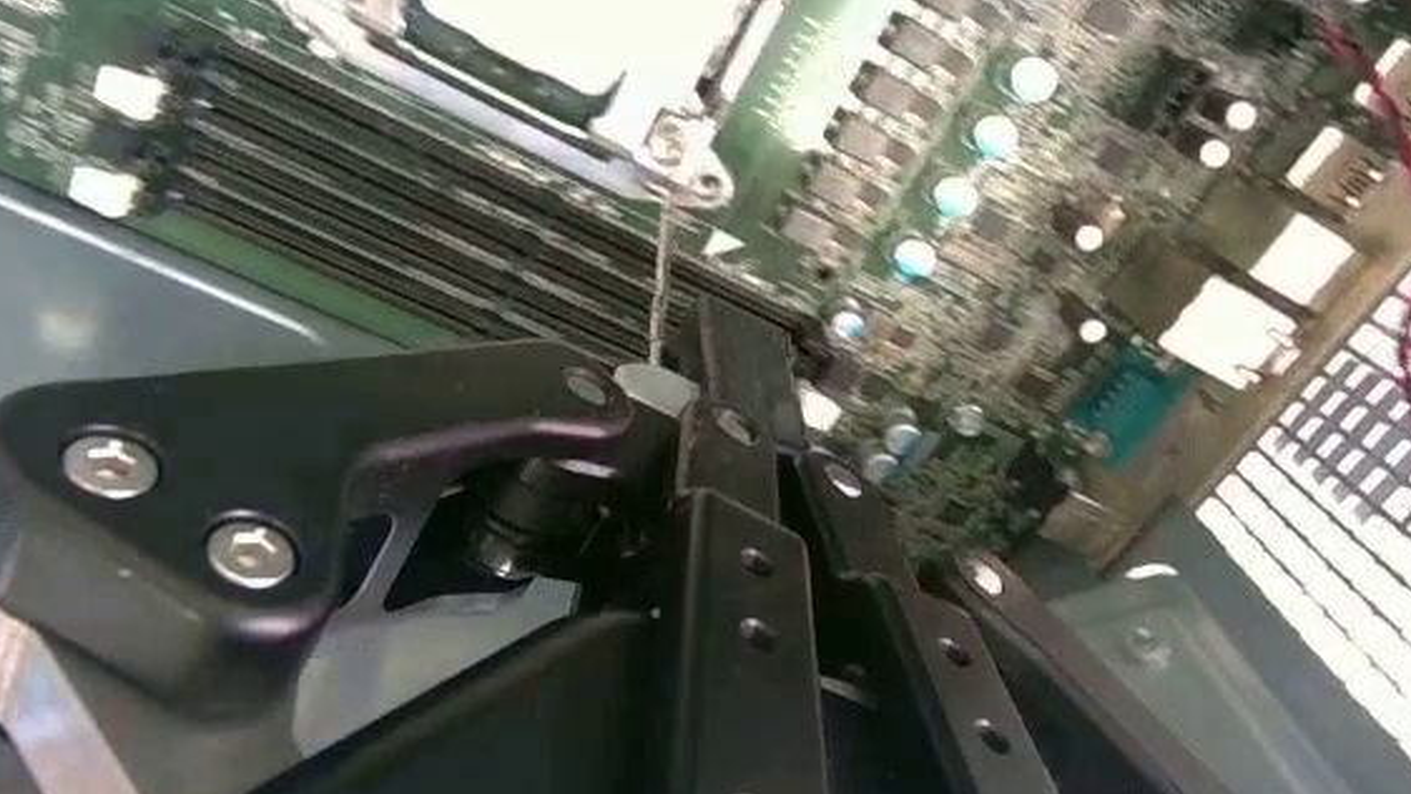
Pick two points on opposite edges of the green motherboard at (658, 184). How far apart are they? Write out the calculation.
Actual span ≈ 27.4 cm
Edges: (33, 184), (1374, 184)
Span in the image = 1374 − 33 = 1341 px
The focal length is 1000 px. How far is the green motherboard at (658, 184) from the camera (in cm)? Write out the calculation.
Distance = focal length × actual span ÷ span in the image = 1000 × 27.4 ÷ 1341 = 20.4 cm
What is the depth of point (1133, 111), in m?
0.20
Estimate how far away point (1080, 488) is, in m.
0.23
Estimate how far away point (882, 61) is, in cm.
19.9
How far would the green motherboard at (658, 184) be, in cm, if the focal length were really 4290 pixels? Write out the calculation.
Distance = focal length × actual span ÷ span in the image = 4290 × 27.4 ÷ 1341 = 87.7 cm
